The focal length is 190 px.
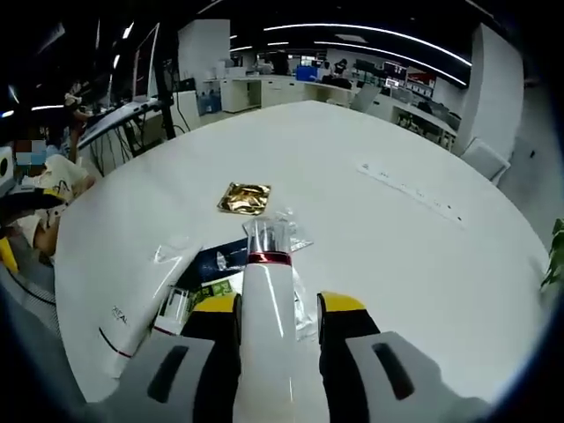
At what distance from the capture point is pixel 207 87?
3.221 meters

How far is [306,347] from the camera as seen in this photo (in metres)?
0.125

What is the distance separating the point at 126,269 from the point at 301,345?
21.6 centimetres

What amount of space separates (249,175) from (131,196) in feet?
0.754

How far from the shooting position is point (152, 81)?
1.060 ft

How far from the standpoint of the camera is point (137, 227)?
0.214 meters

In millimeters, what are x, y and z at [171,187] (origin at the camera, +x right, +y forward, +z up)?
(-188, 283, 44)

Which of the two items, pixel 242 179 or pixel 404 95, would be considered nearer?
pixel 242 179

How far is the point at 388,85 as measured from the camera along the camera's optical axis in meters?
3.378

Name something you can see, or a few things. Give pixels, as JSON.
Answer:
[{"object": "clear cap", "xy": [268, 236]}]

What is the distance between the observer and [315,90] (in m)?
2.207

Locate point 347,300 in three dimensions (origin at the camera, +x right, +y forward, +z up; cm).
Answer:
(3.8, 9.1, -4.9)

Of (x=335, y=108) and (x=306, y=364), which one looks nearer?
(x=306, y=364)

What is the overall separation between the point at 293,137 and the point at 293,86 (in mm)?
2295

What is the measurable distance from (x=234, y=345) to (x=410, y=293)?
0.624 feet

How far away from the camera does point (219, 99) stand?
3238 millimetres

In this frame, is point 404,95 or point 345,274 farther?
point 404,95

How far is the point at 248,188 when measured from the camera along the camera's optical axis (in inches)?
10.91
